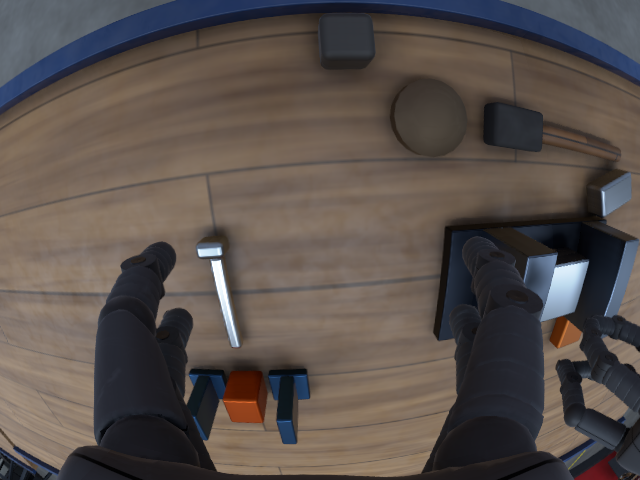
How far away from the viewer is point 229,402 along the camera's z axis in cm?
30.0

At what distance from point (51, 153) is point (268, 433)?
509 millimetres

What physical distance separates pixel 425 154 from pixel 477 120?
0.261 feet

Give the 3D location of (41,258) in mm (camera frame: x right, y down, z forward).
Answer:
(-401, 27, 292)

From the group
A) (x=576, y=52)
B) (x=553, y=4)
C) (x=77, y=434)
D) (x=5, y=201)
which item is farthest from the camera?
(x=553, y=4)

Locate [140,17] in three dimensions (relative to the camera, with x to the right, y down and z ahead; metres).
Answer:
(-0.174, -0.215, 0.191)

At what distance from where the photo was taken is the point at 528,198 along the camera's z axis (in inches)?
11.40

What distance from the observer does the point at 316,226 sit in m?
0.293

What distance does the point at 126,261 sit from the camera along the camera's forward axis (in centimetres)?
10.2

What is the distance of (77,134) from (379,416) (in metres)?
0.560

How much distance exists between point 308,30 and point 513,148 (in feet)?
0.776

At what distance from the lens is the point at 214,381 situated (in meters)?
0.340

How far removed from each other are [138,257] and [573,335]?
1.812ft

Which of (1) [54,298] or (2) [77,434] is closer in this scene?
(1) [54,298]

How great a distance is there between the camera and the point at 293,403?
0.297 m

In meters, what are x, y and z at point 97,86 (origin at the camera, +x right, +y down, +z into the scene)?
(-0.246, -0.169, 0.231)

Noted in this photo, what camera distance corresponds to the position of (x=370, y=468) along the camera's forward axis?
0.453 metres

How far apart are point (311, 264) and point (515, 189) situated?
249mm

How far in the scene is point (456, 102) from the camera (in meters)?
0.233

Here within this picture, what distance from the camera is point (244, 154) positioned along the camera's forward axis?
26.7 cm

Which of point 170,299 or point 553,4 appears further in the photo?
point 553,4

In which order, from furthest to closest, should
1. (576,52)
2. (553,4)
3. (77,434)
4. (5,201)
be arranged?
(553,4), (77,434), (5,201), (576,52)
